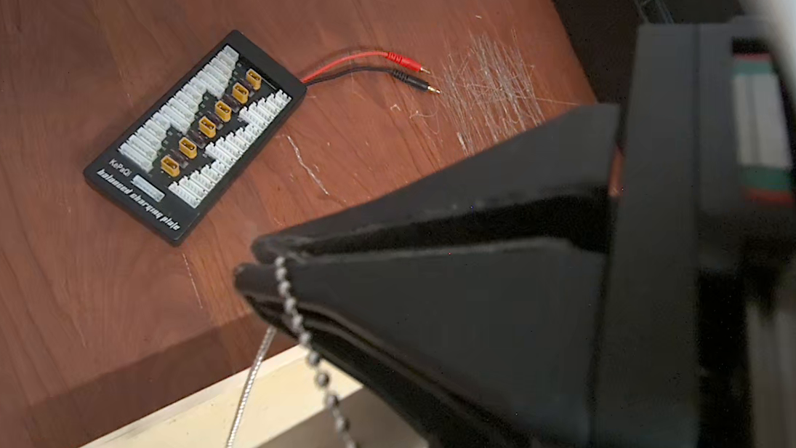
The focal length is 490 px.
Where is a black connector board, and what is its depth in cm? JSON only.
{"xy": [174, 162], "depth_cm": 32.1}
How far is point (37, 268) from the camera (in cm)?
29.1
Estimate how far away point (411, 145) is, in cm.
42.3
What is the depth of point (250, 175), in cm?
35.9
